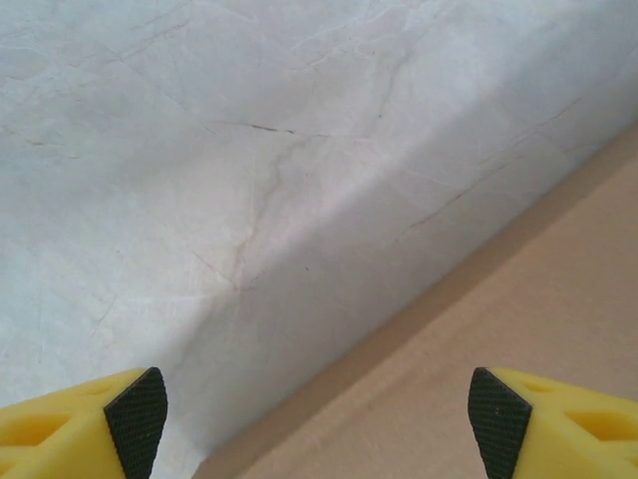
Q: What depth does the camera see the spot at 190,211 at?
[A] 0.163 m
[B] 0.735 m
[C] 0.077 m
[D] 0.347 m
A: [A]
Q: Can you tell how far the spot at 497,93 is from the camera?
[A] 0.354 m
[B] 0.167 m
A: [B]
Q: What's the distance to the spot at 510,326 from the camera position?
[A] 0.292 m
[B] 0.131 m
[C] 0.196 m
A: [B]
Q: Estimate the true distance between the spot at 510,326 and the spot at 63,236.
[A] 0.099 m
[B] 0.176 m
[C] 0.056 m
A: [B]
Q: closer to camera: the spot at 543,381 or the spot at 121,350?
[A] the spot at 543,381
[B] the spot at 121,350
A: [A]
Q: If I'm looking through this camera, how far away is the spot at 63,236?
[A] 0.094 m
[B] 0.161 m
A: [B]
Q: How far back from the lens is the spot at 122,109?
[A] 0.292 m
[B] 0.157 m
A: [B]
